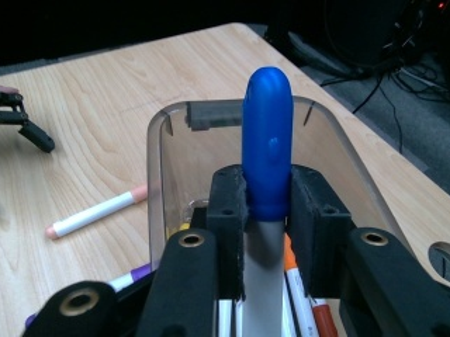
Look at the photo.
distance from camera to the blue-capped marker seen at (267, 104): 95 millimetres
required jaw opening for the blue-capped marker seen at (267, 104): 16 millimetres
